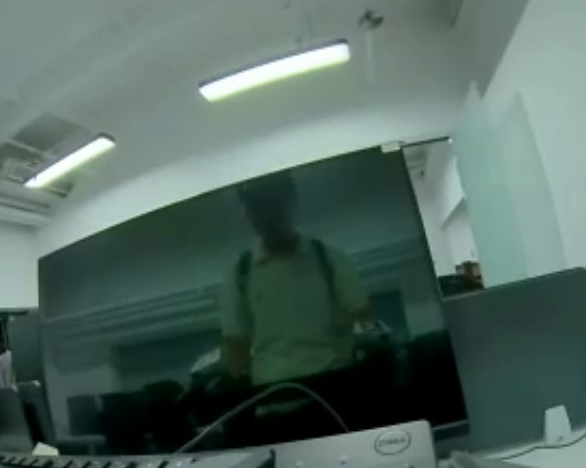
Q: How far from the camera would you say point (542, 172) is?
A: 1.768 m
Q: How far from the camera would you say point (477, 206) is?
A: 2.447 m
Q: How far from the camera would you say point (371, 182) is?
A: 0.387 m
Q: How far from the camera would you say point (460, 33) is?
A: 2.960 m
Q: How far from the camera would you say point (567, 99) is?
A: 1.333 m
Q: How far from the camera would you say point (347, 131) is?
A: 3.109 m
